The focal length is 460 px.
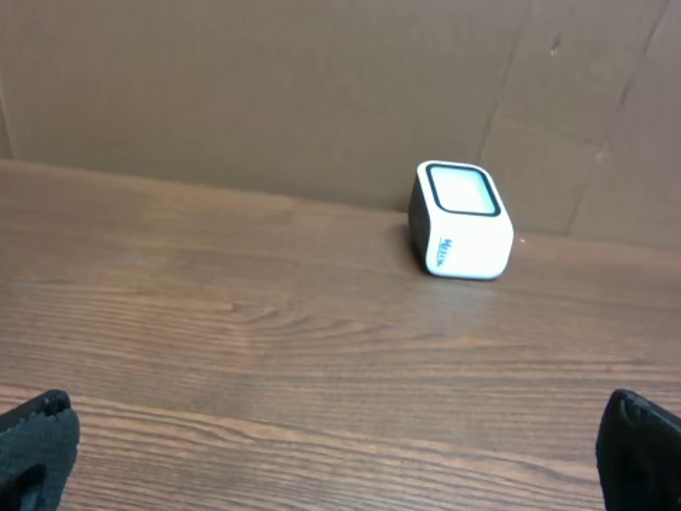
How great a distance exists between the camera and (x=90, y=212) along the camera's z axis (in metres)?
0.506

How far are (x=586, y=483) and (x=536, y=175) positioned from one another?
413mm

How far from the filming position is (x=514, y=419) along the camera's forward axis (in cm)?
33.6

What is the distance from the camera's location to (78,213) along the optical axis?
0.499m

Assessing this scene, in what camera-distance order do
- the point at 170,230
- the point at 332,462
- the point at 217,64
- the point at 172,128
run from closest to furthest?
the point at 332,462, the point at 170,230, the point at 217,64, the point at 172,128

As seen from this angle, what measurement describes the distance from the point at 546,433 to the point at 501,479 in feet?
0.198

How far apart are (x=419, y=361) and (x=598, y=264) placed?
0.334 meters

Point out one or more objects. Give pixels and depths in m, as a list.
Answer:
- brown cardboard panels (253, 85): 0.579 m

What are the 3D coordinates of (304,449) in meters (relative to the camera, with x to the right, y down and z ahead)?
(-0.023, 0.120, 0.284)

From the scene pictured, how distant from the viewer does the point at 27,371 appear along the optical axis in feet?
0.978

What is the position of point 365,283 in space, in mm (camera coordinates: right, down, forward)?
(24, 28, 465)

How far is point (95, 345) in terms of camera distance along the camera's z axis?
0.329 meters

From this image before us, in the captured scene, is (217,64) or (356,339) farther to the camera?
(217,64)

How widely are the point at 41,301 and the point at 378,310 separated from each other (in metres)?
0.287

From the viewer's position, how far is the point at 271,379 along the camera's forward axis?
33.1cm

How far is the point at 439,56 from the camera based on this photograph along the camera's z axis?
21.55 inches

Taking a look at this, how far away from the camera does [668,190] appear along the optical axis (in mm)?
618

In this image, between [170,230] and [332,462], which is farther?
[170,230]
